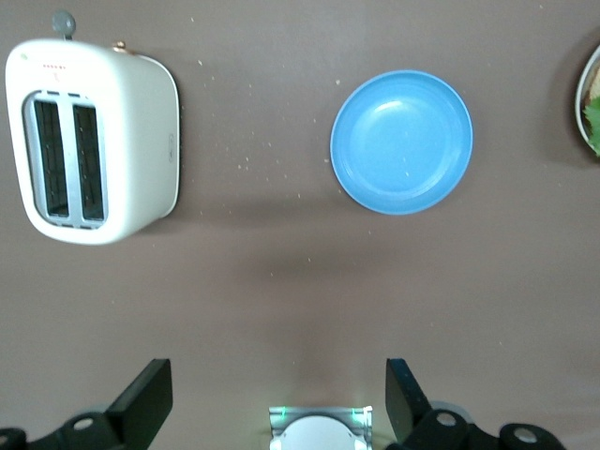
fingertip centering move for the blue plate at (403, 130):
right: 15 centimetres, up: 17 centimetres
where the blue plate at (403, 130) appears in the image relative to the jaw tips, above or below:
above
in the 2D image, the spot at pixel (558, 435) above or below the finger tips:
below
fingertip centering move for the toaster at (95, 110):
left: 23 centimetres, up: 18 centimetres
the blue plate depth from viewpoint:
52 centimetres
